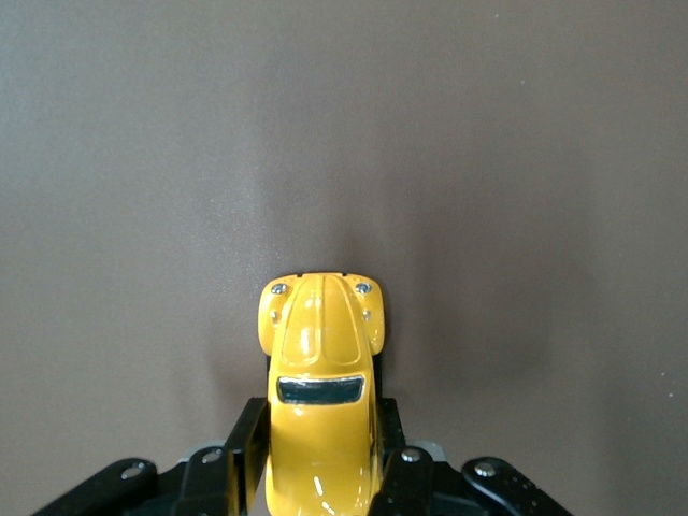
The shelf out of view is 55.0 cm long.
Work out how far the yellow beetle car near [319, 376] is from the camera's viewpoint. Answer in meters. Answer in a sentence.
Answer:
The yellow beetle car near [319, 376] is at a depth of 0.138 metres.
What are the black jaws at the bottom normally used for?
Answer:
They are used to grip and hold objects.
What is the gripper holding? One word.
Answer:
Car
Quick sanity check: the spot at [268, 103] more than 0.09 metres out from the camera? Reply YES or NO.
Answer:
YES
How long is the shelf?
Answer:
55.0 cm
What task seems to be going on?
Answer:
Picking up or placing an object
